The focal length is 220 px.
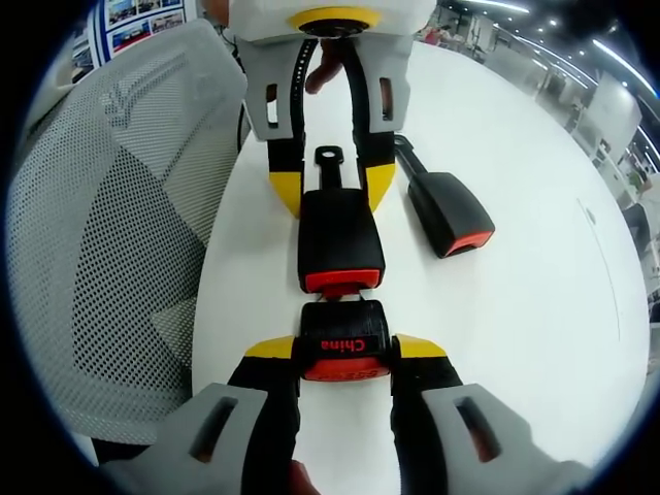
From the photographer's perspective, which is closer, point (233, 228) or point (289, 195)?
point (289, 195)

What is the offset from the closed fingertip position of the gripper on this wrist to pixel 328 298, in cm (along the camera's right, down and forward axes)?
(-0.8, -3.1, 0.6)

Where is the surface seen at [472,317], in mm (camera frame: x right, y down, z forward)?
(106, 53, 139)

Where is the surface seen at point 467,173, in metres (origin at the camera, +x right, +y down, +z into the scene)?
(0.162, -0.091, 0.222)

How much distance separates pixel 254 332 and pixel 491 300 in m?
0.185

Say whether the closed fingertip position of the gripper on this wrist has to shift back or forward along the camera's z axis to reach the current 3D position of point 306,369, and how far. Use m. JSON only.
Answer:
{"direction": "back", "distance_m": 0.022}

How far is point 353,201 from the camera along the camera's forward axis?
0.486 feet

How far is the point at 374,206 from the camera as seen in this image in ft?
0.515

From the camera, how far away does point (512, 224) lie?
7.47 inches

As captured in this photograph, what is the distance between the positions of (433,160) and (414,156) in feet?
0.129

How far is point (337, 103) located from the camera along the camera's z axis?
293 millimetres

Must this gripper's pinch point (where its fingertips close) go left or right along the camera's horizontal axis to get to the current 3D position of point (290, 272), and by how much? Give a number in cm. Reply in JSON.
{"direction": "left", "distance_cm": 3.6}

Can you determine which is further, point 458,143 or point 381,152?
point 458,143

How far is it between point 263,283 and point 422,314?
115 mm

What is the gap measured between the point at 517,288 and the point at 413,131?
0.232 meters

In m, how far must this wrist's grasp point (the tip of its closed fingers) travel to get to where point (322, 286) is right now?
0.041

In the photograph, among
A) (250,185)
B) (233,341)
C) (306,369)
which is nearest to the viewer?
(306,369)

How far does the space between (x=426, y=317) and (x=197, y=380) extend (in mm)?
169

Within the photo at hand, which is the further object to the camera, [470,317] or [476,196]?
[476,196]

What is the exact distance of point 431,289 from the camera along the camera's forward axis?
151mm

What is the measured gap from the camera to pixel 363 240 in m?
0.131

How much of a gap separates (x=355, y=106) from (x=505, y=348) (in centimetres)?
21.3

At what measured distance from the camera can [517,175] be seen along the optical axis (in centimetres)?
23.6

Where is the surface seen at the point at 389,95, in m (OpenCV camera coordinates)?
(0.032, -0.090, 0.104)

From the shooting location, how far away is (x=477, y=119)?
0.983 feet

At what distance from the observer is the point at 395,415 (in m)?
0.065

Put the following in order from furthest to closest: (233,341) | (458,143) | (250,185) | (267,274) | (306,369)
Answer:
(458,143) > (250,185) > (267,274) > (233,341) > (306,369)
